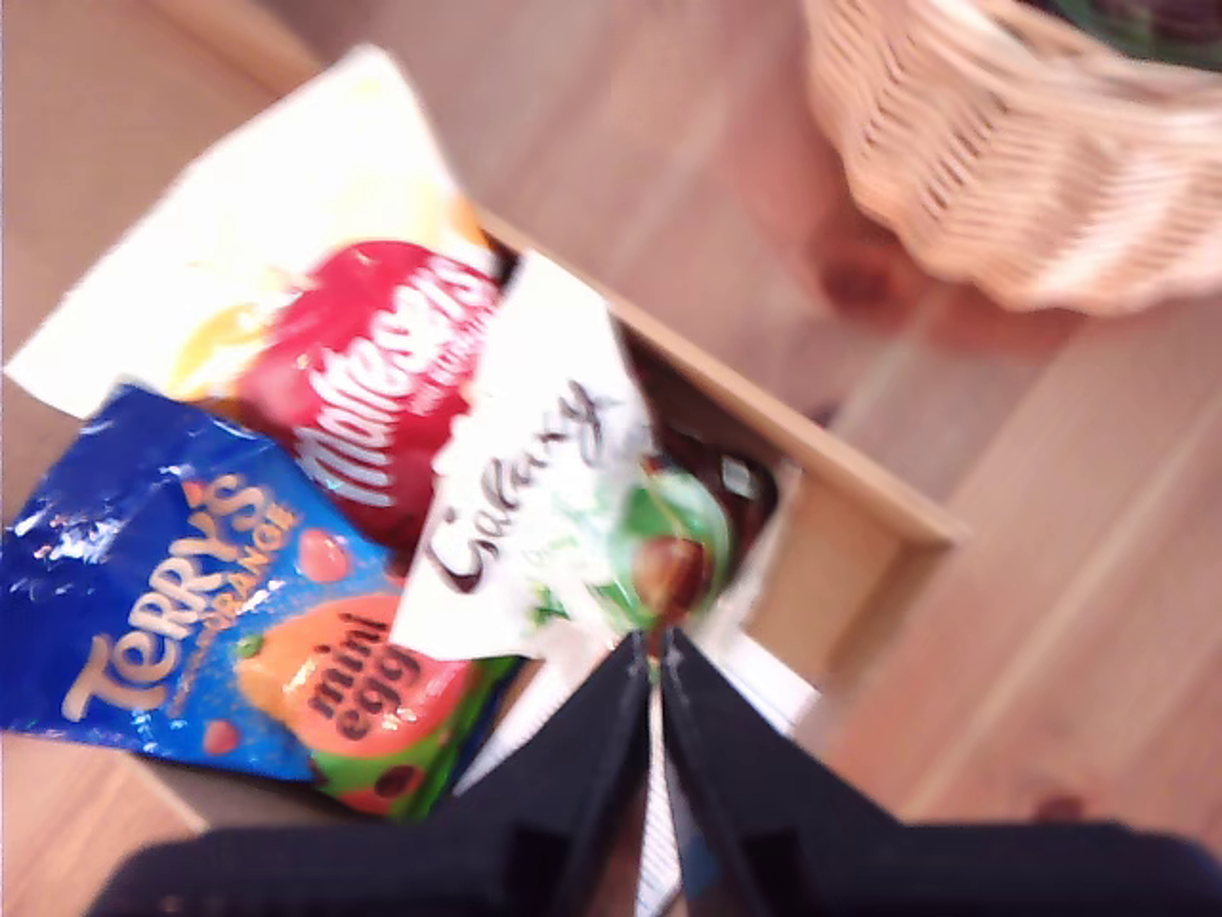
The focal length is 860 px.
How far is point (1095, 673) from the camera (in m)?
0.28
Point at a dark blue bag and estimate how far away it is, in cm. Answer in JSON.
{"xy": [212, 612], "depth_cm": 26.1}
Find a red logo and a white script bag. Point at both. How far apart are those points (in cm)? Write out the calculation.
Red logo: pixel (373, 383), depth ≈ 25.5 cm
White script bag: pixel (556, 497), depth ≈ 24.7 cm
Difference across the image ≈ 6.4 cm
Depth difference = 25.5 − 24.7 = 0.8 cm
Straight-line distance = √(difference across the image² + depth difference²) = √(6.4² + 0.8²) = 6.4 cm
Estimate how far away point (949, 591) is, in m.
0.29
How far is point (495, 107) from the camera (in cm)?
33.1
